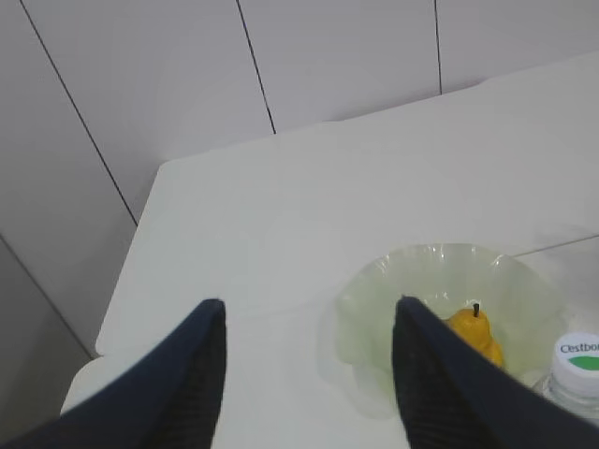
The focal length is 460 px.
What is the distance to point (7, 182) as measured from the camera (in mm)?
1050

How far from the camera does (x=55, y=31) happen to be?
2.941 feet

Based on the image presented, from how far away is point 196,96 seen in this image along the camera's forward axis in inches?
39.60

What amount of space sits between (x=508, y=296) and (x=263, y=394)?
0.910 feet

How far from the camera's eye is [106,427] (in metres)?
0.07

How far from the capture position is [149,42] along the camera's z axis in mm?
931

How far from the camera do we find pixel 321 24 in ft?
3.13

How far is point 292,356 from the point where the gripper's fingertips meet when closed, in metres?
0.42

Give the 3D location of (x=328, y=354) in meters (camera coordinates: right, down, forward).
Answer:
(0.032, 0.159, 0.508)

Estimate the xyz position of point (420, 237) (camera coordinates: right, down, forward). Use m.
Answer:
(0.169, 0.038, 0.648)

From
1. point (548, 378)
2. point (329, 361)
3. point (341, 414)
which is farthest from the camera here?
point (329, 361)

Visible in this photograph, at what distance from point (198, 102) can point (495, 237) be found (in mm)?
682

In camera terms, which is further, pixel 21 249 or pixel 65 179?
pixel 21 249

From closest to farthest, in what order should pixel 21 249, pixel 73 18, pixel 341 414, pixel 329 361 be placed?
pixel 341 414, pixel 329 361, pixel 73 18, pixel 21 249

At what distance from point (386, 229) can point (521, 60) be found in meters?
0.64

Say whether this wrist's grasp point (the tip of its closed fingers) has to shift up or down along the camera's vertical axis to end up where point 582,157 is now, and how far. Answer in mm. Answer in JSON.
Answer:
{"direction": "up", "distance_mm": 113}

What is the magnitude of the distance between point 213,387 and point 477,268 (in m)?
0.47

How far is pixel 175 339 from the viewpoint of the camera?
0.09 metres

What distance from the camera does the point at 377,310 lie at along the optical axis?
520 mm

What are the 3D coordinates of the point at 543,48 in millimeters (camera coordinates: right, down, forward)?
(545, -363, 1043)

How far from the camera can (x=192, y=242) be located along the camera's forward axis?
764 mm

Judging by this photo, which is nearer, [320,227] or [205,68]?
[320,227]

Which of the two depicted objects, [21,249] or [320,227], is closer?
[320,227]

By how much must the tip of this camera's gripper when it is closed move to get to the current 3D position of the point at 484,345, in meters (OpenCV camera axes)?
(0.156, 0.085, 0.279)

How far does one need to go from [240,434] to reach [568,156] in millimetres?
635

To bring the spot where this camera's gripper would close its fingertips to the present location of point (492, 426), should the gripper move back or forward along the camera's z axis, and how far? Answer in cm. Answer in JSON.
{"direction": "back", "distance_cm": 5.4}

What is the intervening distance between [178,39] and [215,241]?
1.472ft
